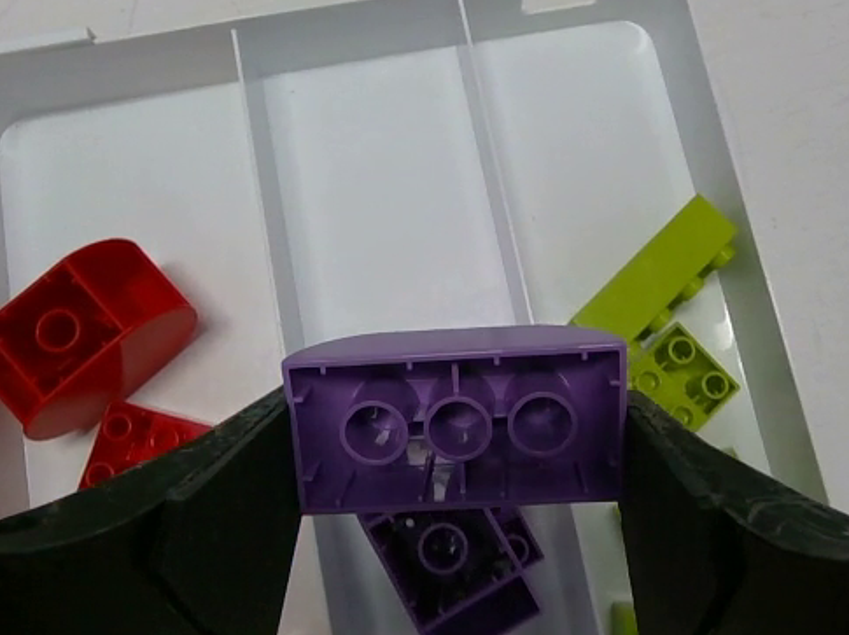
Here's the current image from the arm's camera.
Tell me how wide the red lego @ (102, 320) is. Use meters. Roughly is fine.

Looks like 0.06 meters.

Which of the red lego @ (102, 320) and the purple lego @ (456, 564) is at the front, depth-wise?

The purple lego.

